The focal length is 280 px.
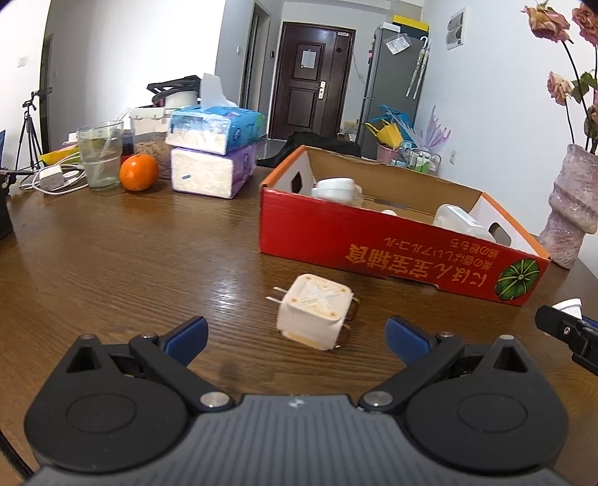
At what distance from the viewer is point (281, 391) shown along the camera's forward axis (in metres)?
0.157

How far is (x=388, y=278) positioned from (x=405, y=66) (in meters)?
2.903

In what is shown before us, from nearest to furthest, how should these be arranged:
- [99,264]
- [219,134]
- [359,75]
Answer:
[99,264], [219,134], [359,75]

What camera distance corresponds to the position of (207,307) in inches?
8.21

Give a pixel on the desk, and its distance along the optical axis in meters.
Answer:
(112, 269), 0.224 meters

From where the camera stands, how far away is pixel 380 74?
2347 mm

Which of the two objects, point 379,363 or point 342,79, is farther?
point 342,79

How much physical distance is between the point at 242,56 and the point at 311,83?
1.618 meters

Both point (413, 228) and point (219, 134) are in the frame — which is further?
point (219, 134)

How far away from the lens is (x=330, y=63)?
3.713 meters

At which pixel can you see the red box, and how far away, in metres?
[378, 247], 0.251 metres

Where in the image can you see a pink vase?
[572,209]

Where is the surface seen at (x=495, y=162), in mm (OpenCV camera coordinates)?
(964, -427, 1070)

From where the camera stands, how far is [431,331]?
0.709 feet

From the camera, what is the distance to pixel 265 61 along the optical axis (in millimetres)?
3369

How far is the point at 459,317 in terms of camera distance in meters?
0.233

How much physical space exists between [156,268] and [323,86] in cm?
456.6

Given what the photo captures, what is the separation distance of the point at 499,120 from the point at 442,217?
124.8 centimetres

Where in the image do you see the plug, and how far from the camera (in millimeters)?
[316, 312], 175 millimeters

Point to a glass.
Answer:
[100, 155]

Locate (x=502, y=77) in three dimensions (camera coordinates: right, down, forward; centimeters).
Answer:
(104.3, -87.6, 92.4)

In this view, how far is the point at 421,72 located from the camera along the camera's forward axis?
2230 millimetres
